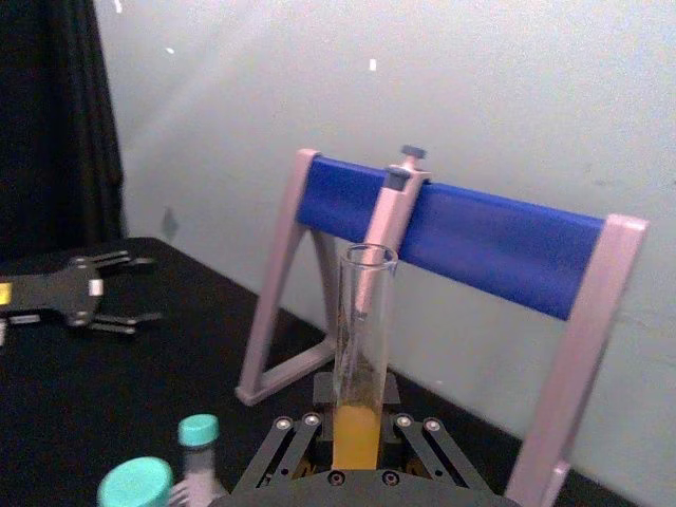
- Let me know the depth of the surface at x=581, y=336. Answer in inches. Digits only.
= 10.0
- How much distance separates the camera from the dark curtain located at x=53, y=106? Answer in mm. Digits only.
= 848
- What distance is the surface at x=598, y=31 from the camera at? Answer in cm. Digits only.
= 32.1
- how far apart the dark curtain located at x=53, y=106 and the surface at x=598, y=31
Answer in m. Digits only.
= 0.955
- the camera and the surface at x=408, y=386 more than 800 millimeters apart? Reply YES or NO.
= NO.
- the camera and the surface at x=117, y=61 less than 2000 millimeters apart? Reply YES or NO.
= YES.
